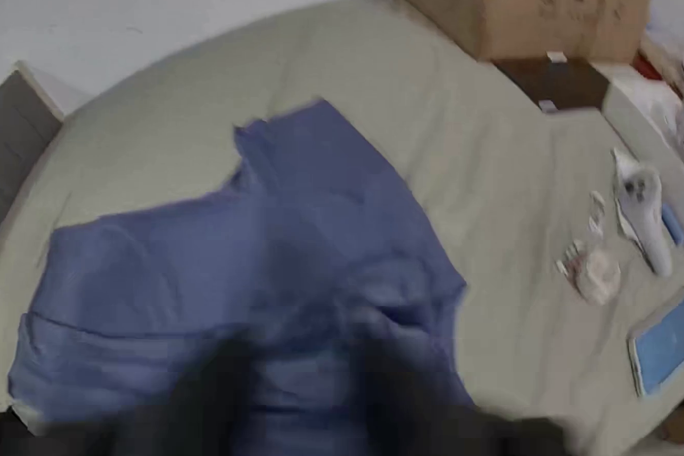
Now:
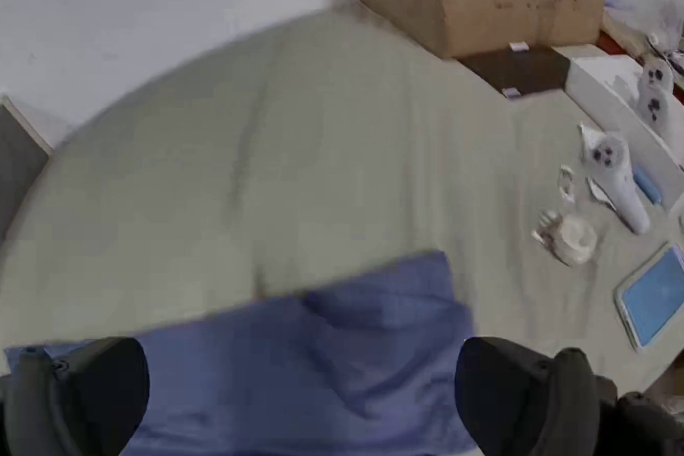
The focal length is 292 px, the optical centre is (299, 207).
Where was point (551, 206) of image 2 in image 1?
[579, 236]
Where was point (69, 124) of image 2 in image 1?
[85, 94]
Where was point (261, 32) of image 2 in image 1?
[289, 14]
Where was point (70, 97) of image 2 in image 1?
[88, 66]
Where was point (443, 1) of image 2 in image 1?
[484, 1]
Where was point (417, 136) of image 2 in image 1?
[447, 142]
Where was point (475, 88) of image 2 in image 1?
[510, 97]
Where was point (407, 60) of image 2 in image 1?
[440, 58]
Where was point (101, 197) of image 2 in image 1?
[109, 171]
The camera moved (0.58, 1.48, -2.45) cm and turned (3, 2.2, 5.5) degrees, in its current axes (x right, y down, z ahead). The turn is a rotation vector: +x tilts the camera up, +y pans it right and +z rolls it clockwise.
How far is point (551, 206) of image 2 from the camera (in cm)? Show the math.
Same point in image 1: (579, 236)
Lens distortion: too large to triangulate
Depth by eye ≈ 25.6 cm
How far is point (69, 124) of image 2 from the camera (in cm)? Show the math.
Same point in image 1: (85, 94)
Lens distortion: too large to triangulate
Depth by eye ≈ 102.6 cm
